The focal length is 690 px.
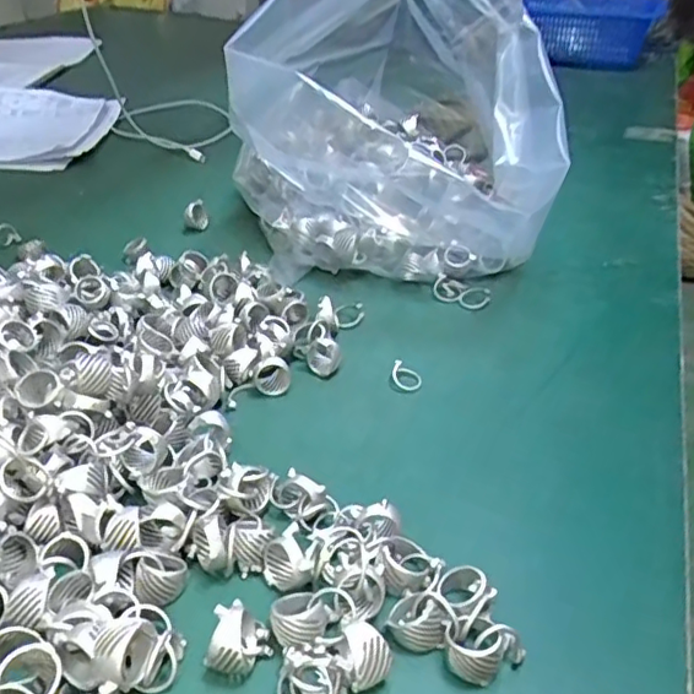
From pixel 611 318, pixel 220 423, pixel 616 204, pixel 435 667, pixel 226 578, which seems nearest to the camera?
pixel 435 667

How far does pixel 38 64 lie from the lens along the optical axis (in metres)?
1.041

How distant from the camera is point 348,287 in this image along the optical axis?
0.547 meters

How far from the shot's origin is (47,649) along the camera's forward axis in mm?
259

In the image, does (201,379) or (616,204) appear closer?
(201,379)

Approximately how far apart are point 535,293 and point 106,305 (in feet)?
1.055

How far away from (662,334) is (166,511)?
368 millimetres

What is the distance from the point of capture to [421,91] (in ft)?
2.308

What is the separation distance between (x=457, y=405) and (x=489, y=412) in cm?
1.9

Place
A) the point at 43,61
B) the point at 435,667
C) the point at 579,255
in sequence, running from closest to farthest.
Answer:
1. the point at 435,667
2. the point at 579,255
3. the point at 43,61

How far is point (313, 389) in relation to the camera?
17.16 inches

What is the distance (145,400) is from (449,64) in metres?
0.423

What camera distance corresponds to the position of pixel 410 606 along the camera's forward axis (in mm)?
297

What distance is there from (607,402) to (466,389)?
0.086m

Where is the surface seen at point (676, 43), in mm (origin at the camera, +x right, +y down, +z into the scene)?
(872, -803, 1837)

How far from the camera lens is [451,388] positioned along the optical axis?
1.420 feet

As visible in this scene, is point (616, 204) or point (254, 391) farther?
point (616, 204)

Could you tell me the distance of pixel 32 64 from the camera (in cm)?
104.1

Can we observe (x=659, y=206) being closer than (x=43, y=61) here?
Yes

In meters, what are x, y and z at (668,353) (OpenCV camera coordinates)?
(0.222, 0.005, 0.477)

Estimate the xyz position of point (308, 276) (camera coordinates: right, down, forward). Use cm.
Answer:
(-3.1, -5.6, 54.7)

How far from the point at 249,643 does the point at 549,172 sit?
14.67 inches

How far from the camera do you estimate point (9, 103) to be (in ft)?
2.909
